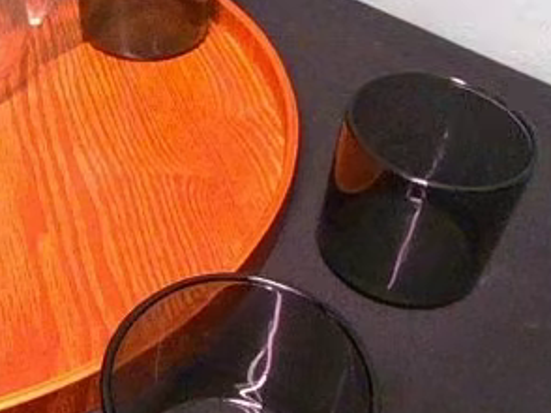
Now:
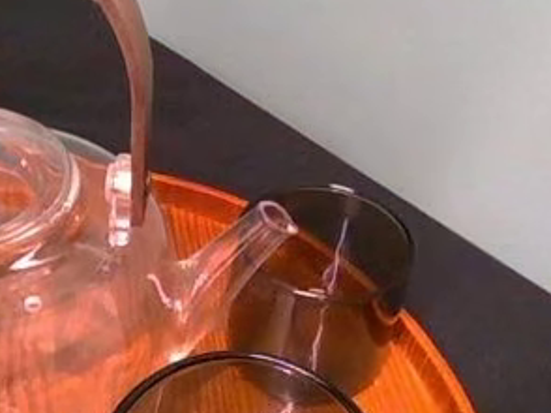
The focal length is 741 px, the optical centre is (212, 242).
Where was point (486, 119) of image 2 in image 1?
out of view
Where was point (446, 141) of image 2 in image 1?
out of view
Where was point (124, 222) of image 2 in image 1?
out of view
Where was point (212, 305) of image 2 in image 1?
out of view
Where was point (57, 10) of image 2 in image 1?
out of view
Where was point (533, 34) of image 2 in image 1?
out of view
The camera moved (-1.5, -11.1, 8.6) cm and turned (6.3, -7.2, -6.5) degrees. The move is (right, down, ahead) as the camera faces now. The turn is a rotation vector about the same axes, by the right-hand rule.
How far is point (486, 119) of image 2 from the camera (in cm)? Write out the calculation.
Same point in image 1: out of view, so can't triangulate
Estimated depth ≈ 36.2 cm
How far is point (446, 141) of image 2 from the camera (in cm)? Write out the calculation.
Same point in image 1: out of view, so can't triangulate
Estimated depth ≈ 38.5 cm
